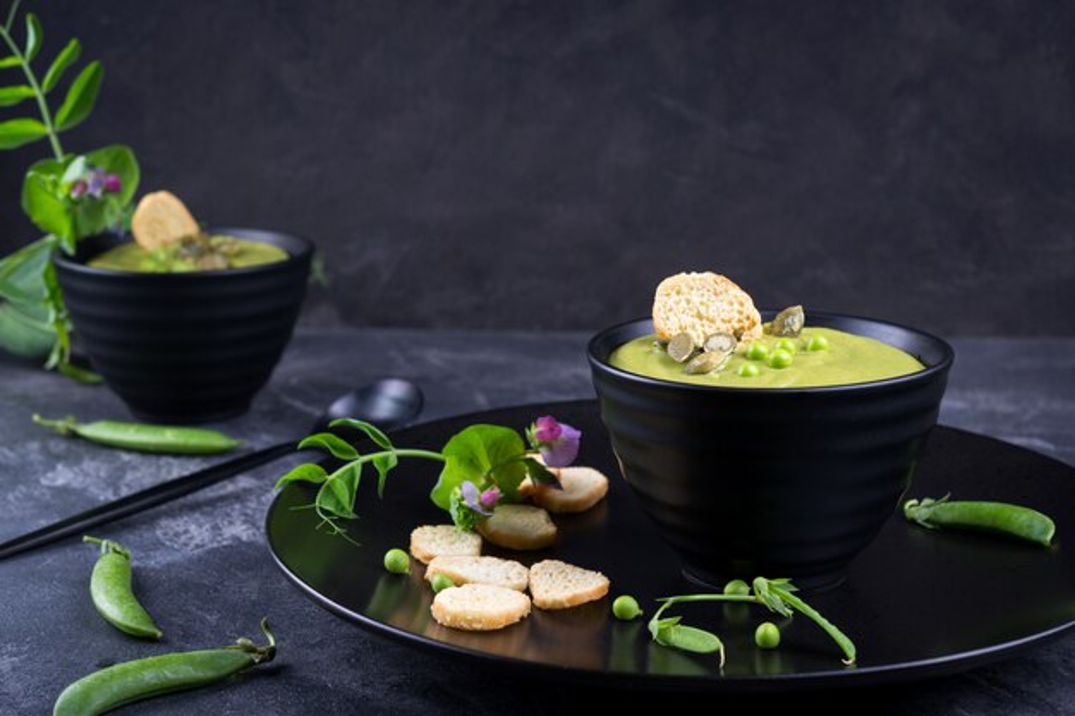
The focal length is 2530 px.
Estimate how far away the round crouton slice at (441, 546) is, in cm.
87.9
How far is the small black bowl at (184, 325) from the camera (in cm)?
113.2
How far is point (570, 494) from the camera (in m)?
0.93
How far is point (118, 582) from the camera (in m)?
0.90
